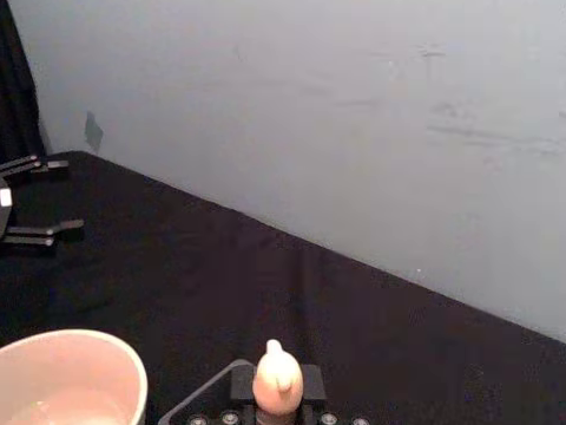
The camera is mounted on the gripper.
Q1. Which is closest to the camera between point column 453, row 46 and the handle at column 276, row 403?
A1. the handle at column 276, row 403

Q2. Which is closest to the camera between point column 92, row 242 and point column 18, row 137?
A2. point column 92, row 242

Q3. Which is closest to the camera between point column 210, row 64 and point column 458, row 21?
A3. point column 458, row 21

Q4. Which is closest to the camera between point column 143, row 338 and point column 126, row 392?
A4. point column 126, row 392

